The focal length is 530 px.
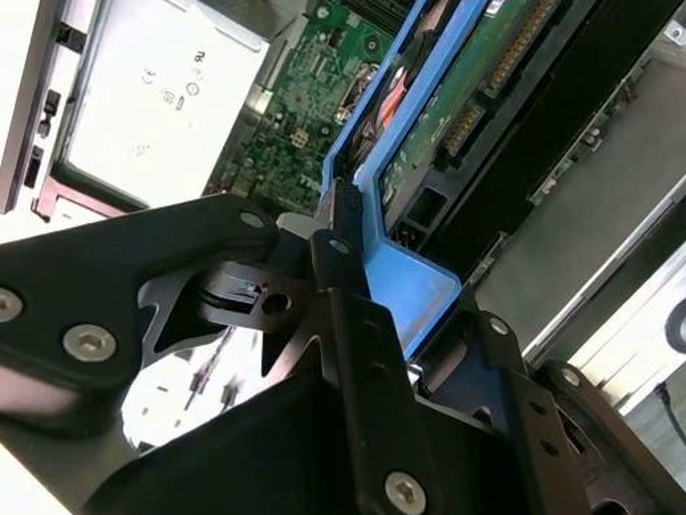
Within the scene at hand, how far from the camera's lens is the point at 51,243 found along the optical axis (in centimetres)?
8.2

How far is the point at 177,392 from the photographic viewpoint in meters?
0.57

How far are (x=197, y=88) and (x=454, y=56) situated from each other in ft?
0.59

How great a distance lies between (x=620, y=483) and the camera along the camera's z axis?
0.10 meters

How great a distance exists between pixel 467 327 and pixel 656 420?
6.428 feet

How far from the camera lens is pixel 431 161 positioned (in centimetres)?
13.2

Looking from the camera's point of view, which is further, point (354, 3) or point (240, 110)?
point (354, 3)

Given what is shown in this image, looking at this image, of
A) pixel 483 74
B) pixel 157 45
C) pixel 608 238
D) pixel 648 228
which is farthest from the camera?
pixel 608 238

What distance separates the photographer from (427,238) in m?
0.14

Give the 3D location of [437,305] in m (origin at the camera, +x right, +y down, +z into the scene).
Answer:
(0.024, 0.013, 0.135)

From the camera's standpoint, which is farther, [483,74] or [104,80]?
[104,80]

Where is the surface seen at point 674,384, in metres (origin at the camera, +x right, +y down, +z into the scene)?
(1.054, 0.402, 1.624)

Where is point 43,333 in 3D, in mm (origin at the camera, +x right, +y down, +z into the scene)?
(-39, 10, 68)

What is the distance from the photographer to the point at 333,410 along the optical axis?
7.7 cm

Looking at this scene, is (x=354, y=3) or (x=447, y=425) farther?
(x=354, y=3)

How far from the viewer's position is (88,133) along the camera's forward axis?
0.956ft

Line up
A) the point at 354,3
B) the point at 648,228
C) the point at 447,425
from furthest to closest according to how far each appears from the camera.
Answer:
the point at 354,3 → the point at 648,228 → the point at 447,425

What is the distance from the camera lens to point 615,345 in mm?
553

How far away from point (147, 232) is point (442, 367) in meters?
0.08

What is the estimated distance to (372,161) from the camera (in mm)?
165

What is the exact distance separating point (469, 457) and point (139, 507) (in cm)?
5.2

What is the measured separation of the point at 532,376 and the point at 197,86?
232 millimetres

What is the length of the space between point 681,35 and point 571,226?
161 millimetres
